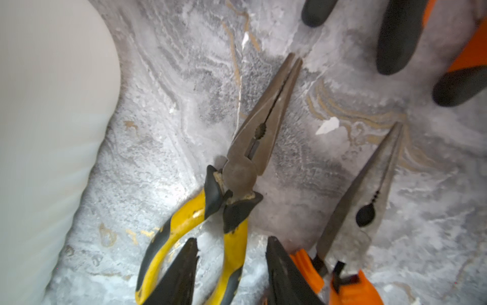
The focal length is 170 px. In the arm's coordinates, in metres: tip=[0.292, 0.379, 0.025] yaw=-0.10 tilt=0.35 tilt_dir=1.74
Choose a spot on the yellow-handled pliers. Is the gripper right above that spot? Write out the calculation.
Yellow-handled pliers: pixel (230, 184)
Spot straight below the gripper: (235, 248)
Gap right in the image ≈ -0.002 m
Gap up in the image ≈ 0.035 m
Image right, in the arm's axes = (cos(yaw), sin(yaw)) = (cos(-0.10), sin(-0.10)) = (0.995, -0.100)
Image up, in the arm's axes = (-sin(yaw), cos(yaw)) = (0.100, 0.995)
Move = gap right × image right + gap up × image up = -0.002 × (0.995, -0.100) + 0.035 × (0.100, 0.995) = (0.002, 0.035) m
New position = tip + move = (0.292, 0.379) + (0.002, 0.035) = (0.294, 0.414) m
Distance to move = √(0.002² + 0.035²) = 0.035 m
Lined up (within 0.02 m)? 0.035 ≥ 0.02, so no
